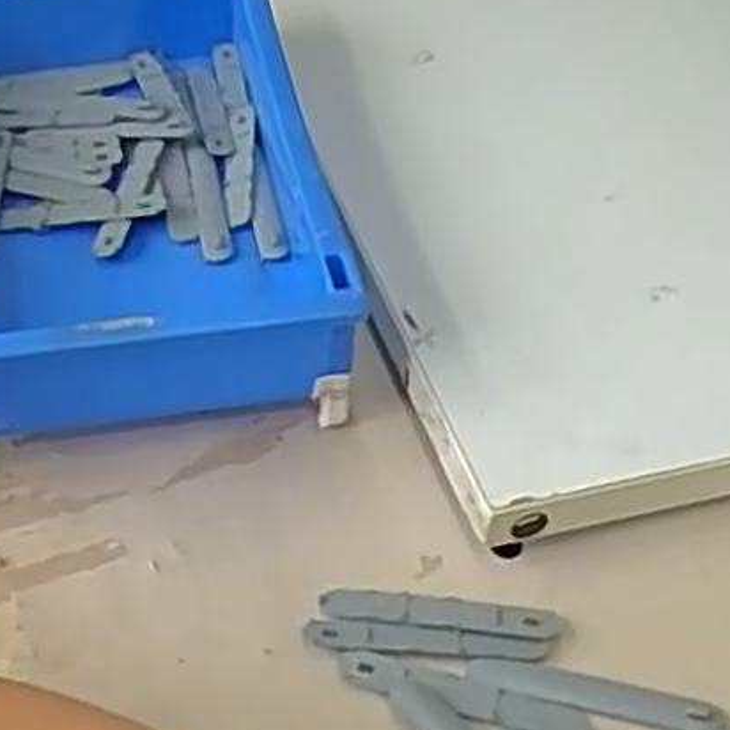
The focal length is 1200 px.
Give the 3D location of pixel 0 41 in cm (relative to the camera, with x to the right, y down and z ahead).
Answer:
(-20.7, -18.2, 69.2)

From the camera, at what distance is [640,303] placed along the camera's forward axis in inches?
22.61

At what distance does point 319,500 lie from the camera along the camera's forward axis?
1.745 ft

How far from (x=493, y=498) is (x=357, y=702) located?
0.099 m

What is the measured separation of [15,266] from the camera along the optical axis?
0.586m

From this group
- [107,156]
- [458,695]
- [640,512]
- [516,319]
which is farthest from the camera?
[107,156]

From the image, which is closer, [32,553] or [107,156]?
[32,553]

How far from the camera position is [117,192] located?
61.6 centimetres

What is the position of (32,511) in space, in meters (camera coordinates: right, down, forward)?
(-0.147, 0.064, 0.518)

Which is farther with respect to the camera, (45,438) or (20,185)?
(20,185)

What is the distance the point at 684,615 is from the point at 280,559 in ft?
0.544

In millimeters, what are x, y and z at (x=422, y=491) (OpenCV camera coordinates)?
(25, 56, 530)

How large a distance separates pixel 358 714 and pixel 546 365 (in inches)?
7.25

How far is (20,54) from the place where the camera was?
2.292 ft

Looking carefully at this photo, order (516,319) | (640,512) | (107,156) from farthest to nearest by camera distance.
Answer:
(107,156) → (516,319) → (640,512)

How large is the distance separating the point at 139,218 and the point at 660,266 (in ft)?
0.827

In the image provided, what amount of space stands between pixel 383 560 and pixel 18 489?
6.62 inches

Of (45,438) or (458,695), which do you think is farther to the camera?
(45,438)

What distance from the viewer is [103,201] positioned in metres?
0.610

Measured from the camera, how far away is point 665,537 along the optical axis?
0.518m

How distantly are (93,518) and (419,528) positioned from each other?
0.143 meters

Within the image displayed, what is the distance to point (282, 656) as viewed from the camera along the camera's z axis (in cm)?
46.9

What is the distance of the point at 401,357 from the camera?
1.814 feet
